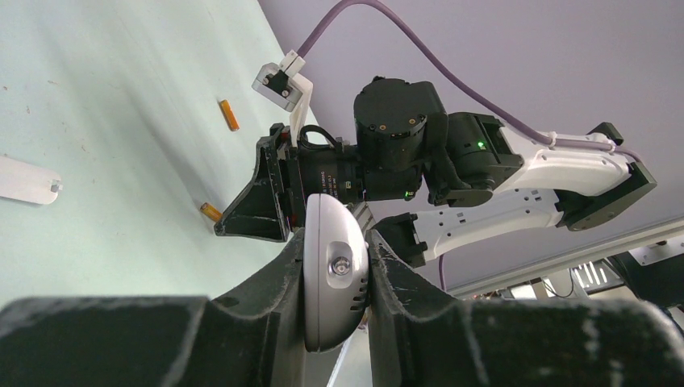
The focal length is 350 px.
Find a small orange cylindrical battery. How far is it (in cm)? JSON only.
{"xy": [234, 126], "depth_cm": 46.8}
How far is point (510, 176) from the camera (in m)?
0.327
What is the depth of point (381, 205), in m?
0.837
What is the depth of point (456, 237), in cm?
48.2
